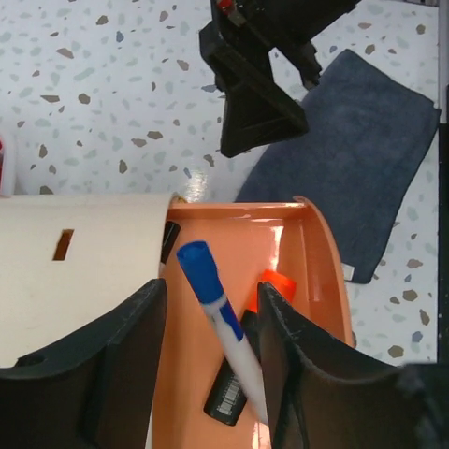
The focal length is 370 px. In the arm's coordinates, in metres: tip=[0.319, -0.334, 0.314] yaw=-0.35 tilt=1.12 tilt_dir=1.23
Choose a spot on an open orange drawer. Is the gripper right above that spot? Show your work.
Open orange drawer: at (323, 282)
Where the gripper would land: (210, 287)
Gap right in the picture ~ 0.069 m
Gap up in the picture ~ 0.015 m
Picture right, in the arm's axes = (cos(yaw), sin(yaw)) = (cos(-0.35), sin(-0.35)) = (0.939, -0.343)
Picture up, in the arm's axes = (-sin(yaw), cos(yaw)) = (0.343, 0.939)
Move = gap right * picture right + gap up * picture up = 0.069 * (0.939, -0.343) + 0.015 * (0.343, 0.939) = (0.070, -0.010) m
Goal = tip + move = (0.319, -0.334) + (0.070, -0.010) = (0.389, -0.344) m
Length of the move = sqrt(0.070**2 + (-0.010)**2) = 0.071 m
Lined up (within 0.02 m)? 0.071 >= 0.02, so no
